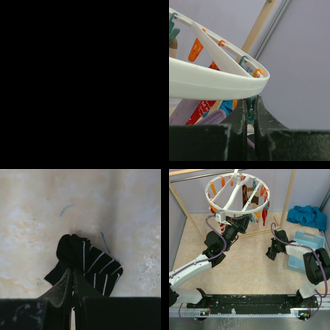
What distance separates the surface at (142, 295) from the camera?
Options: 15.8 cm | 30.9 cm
15.8 cm
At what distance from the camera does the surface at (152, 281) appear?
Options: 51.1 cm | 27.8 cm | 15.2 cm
15.2 cm
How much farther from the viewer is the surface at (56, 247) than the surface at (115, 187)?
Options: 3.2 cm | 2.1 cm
3.2 cm
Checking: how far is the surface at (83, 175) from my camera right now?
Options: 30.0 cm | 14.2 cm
14.2 cm
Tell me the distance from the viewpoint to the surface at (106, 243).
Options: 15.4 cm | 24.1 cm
15.4 cm
